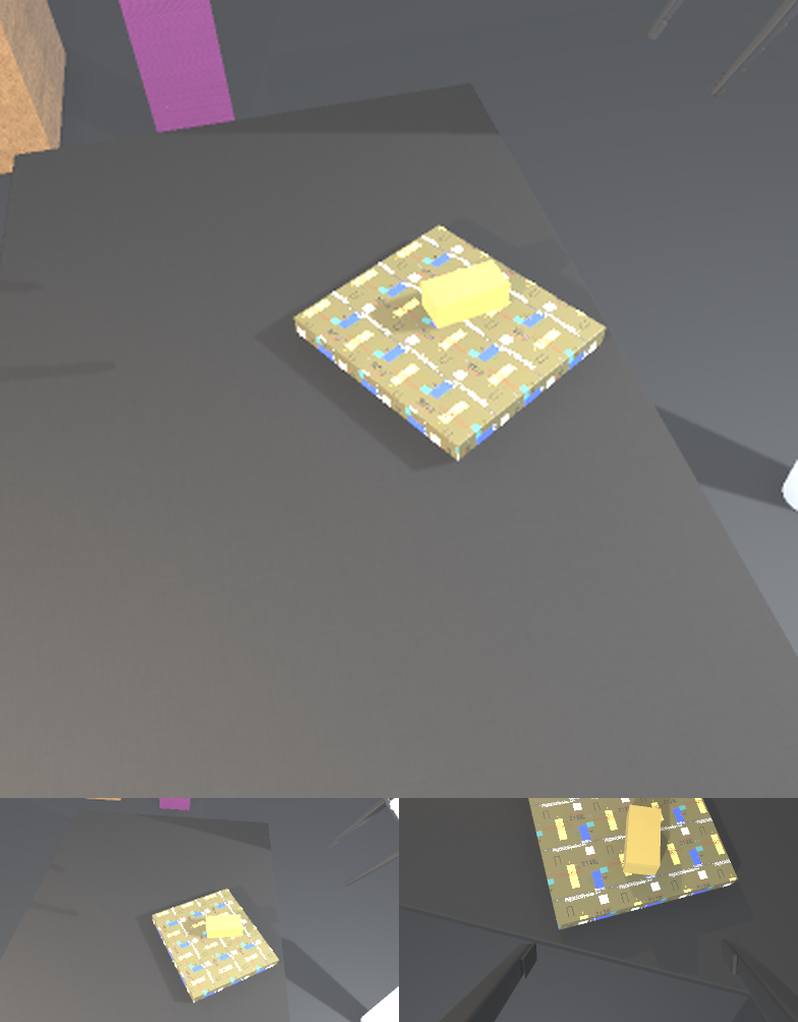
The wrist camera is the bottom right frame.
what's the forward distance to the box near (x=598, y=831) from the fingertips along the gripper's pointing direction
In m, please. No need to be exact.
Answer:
around 0.29 metres
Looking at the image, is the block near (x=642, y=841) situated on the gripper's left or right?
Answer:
right
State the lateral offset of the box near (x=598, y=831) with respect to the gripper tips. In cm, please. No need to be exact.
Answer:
left: 4 centimetres
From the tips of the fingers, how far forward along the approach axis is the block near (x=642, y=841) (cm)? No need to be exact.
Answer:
around 26 centimetres
